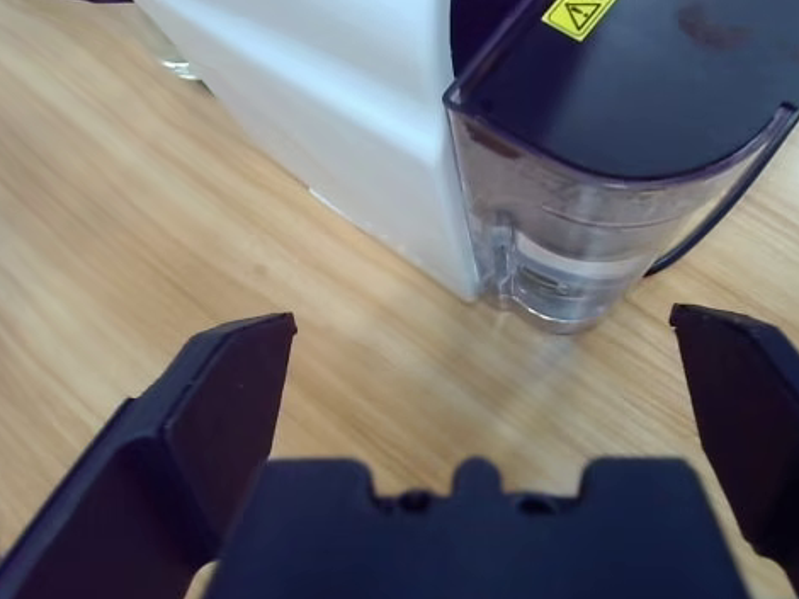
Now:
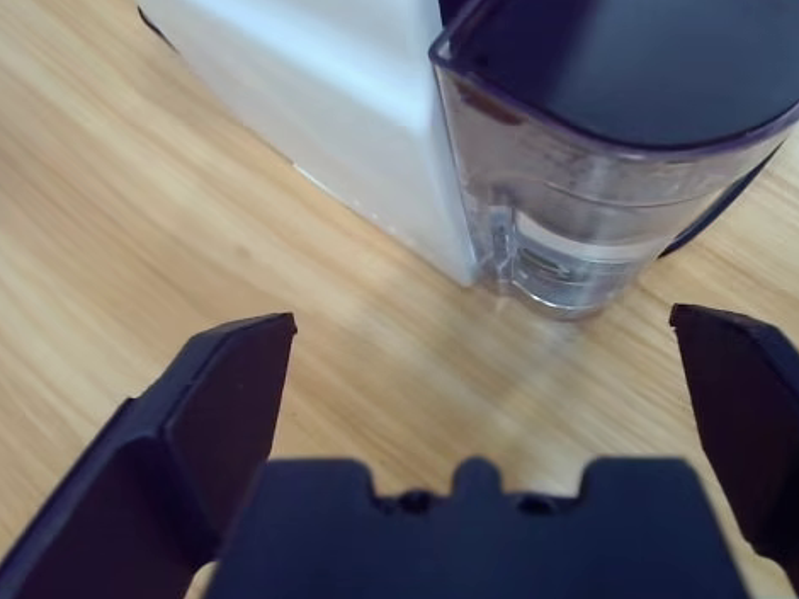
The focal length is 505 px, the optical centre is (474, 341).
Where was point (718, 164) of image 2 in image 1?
[686, 191]
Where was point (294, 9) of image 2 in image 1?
[326, 58]
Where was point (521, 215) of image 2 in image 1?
[520, 235]
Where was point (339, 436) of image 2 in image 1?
[345, 441]
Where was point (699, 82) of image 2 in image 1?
[669, 124]
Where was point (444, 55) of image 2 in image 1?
[455, 100]
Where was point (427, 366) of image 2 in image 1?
[432, 376]
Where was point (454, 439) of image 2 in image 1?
[456, 444]
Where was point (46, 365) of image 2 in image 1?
[71, 374]
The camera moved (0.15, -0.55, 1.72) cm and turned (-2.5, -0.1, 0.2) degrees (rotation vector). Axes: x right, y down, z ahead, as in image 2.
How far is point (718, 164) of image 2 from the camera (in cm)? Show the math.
Same point in image 1: (686, 191)
Lens distortion: small
Without the rotation = (686, 191) rotated by (2.5, 0.1, -0.2) degrees = (689, 166)
Shift in x = 689 − 718 = -29 px
Pixels from centre = 689 − 474 = 215 px
Depth = (focal length × move right − pixels from centre × move ahead) / shift = (505 × 0.15 − 215 × 1.72) / (-29) = (75.75 − 369.8) / (-29) = -294.05 / (-29) = 10.1 cm
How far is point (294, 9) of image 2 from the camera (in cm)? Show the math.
Same point in image 1: (326, 58)
Lens distortion: small
Without the rotation = (326, 58) rotated by (2.5, 0.1, -0.2) degrees = (322, 29)
Shift in x = 322 − 294 = 28 px
Pixels from centre = 322 − 474 = -152 px
Depth = (focal length × move right − pixels from centre × move ahead) / shift = (505 × 0.15 − (-152) × 1.72) / 28 = (75.75 − (-261.44)) / 28 = 337.19 / 28 = 12.0 cm
